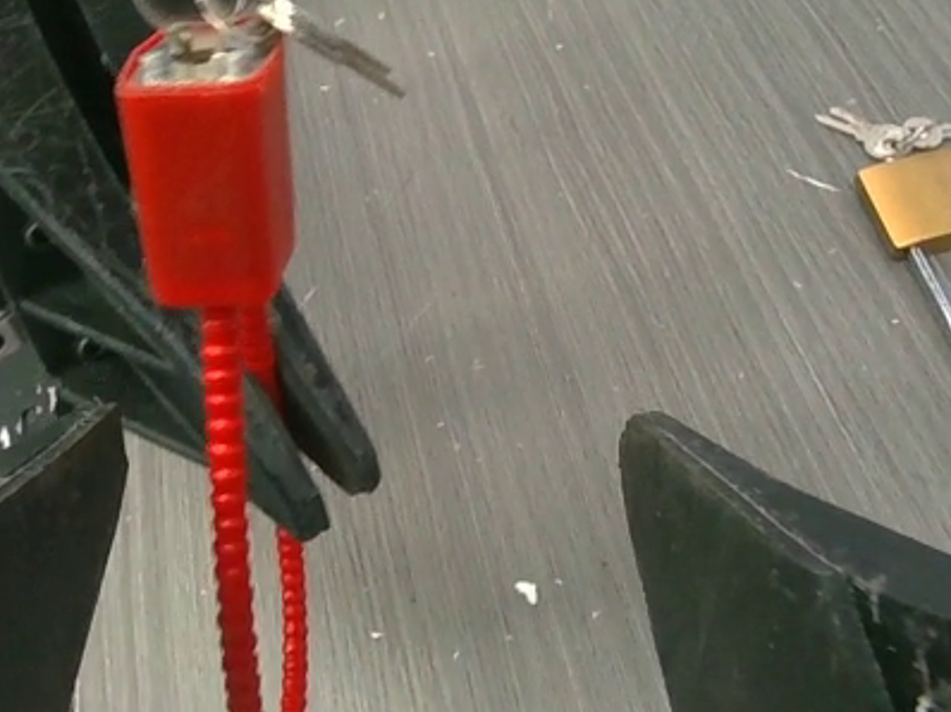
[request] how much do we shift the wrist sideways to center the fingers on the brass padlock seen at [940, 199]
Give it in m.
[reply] Relative to the jaws, the side-to-side position of the brass padlock seen at [940, 199] is 0.248 m to the right.
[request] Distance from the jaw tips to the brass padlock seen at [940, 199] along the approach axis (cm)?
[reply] Counting only the direction the gripper points, the brass padlock seen at [940, 199] is ahead of the jaw tips by 22.2 cm.
